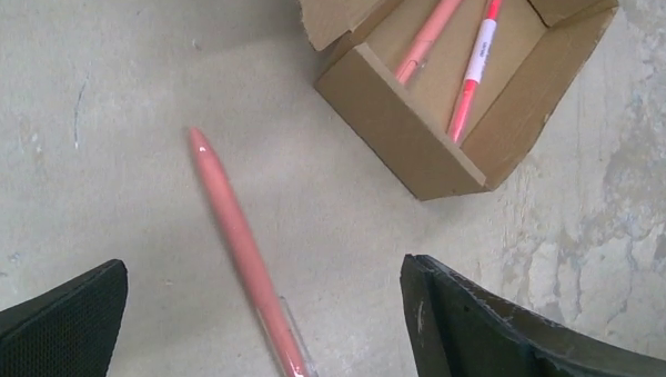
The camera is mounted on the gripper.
How much larger is the depth of the spot at (x=617, y=149) than that of the spot at (x=276, y=125)?
A: 0.056 meters B: 0.116 meters
=> B
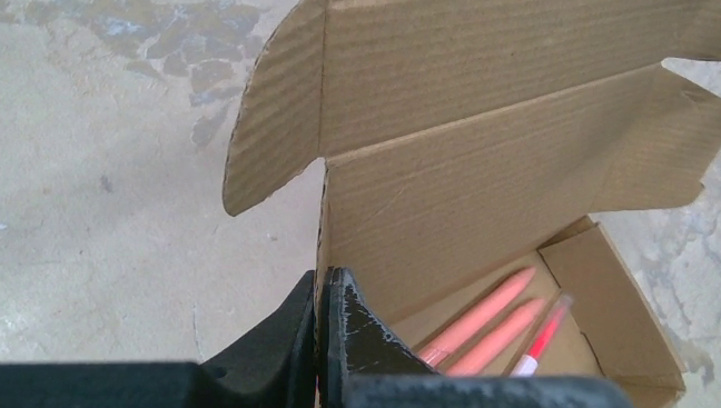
How much larger is the depth of the spot at (x=494, y=50) than that of the spot at (x=234, y=199)?
A: 0.025 meters B: 0.046 meters
=> A
